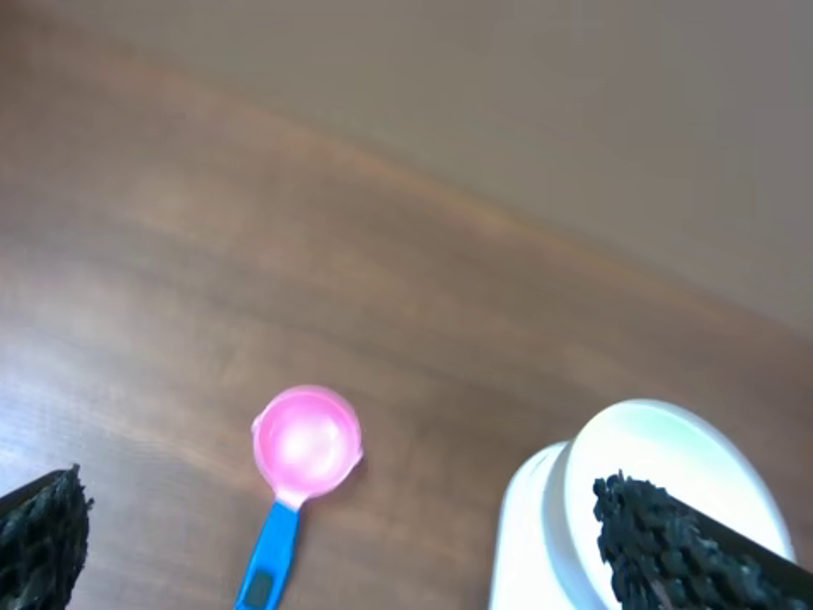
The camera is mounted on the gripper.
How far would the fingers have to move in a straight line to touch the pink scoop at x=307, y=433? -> 33.0 centimetres in a straight line.
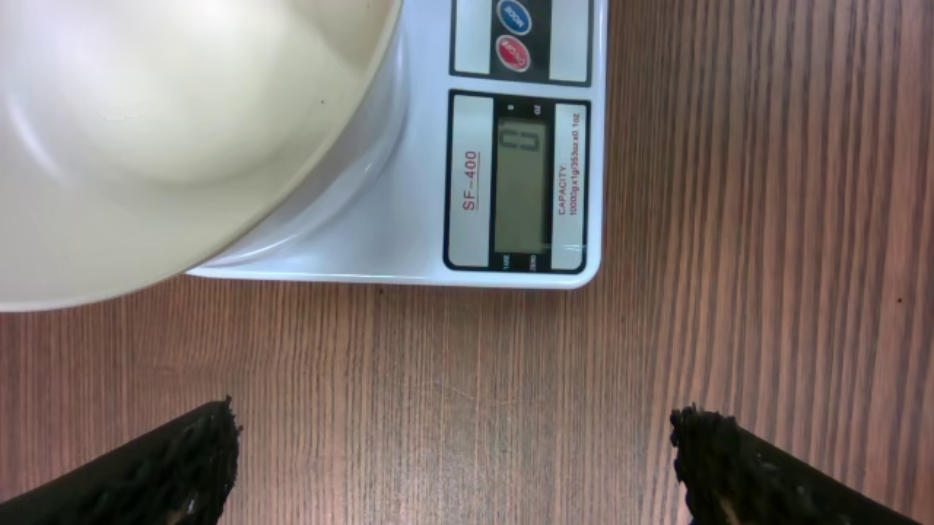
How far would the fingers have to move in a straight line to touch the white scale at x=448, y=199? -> 10.1 centimetres in a straight line.
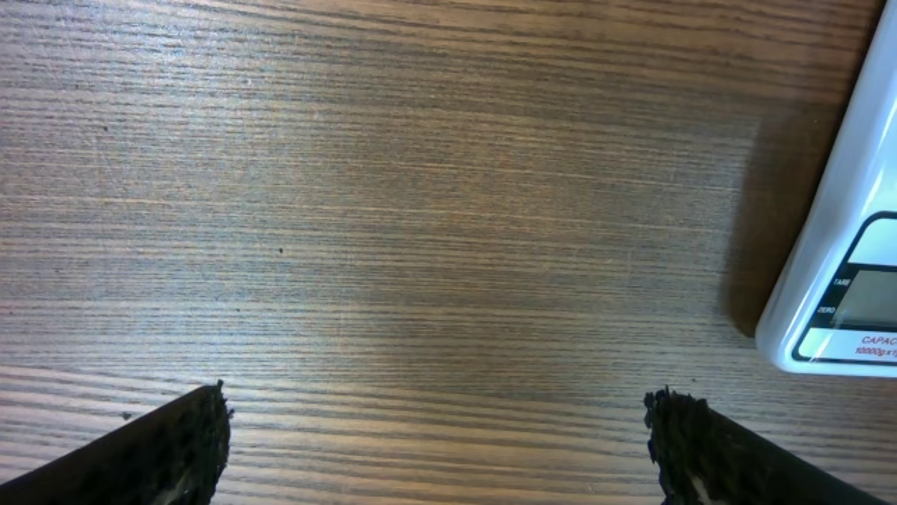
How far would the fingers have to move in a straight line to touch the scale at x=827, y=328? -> 14.0 centimetres in a straight line.
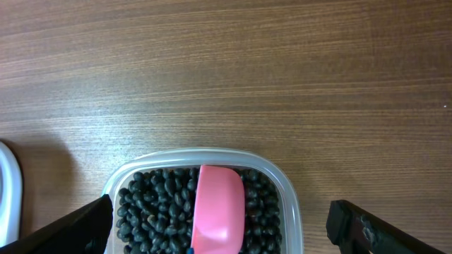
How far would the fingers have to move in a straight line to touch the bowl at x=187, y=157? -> 9.1 centimetres in a straight line.
